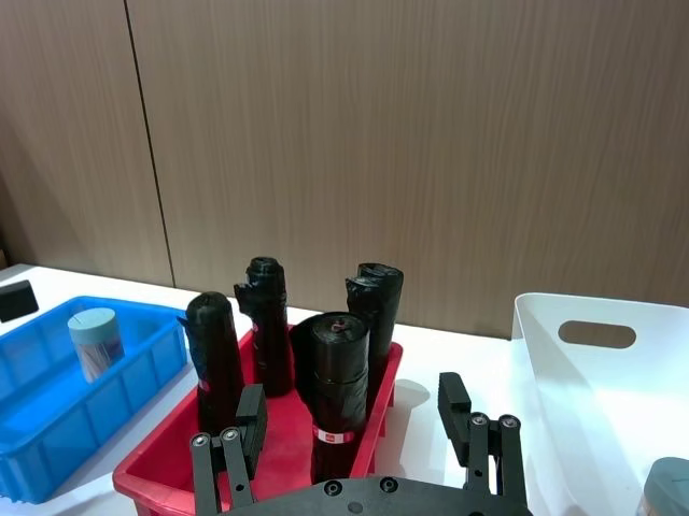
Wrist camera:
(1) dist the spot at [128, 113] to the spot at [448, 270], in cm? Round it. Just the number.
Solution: 54
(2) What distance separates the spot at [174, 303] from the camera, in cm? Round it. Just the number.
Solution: 69
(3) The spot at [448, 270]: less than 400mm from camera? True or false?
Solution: False
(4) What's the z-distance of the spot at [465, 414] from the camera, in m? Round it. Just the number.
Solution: 0.14
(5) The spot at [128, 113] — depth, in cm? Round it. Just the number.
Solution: 65
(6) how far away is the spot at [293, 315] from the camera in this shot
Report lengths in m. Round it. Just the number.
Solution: 0.66
